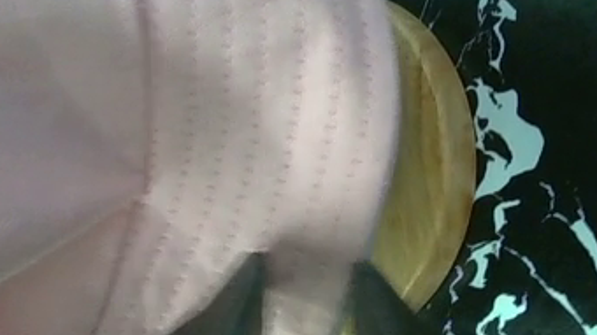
Prompt: Tell me the distance between the camera and the pink hat at pixel (71, 62). Give it in centimeters. Format: JSON
Response: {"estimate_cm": 13.0}

Prompt: Determine the left-right offset of the pink hat at pixel (71, 62) from the fingertips. Give it in centimeters. Format: JSON Count right as positive.
Response: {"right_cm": -4.4}

